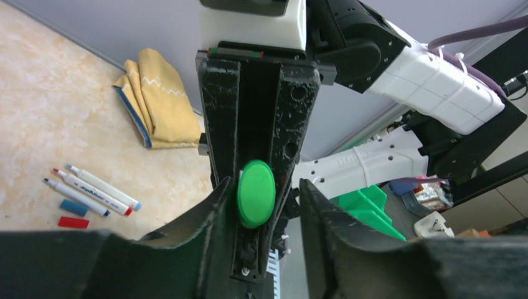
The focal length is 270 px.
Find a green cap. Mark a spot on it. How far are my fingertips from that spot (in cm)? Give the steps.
Where the fingertips would meet: pixel (268, 184), depth ≈ 14.9 cm
Green cap: pixel (255, 195), depth ≈ 10.9 cm
Ahead = object depth − fingertip depth = 10.9 − 14.9 = -4.0 cm
Right of the fingertips ≈ -0.5 cm
Down from the fingertips ≈ -0.1 cm
Total distance = √(ahead² + right² + down²) = √((-4.0)² + (-0.5)² + (-0.1)²) = 4.0 cm
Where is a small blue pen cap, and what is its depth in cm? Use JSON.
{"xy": [70, 205], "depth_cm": 33.7}
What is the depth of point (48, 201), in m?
0.329
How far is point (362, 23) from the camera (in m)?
0.207
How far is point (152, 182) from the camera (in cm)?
44.0
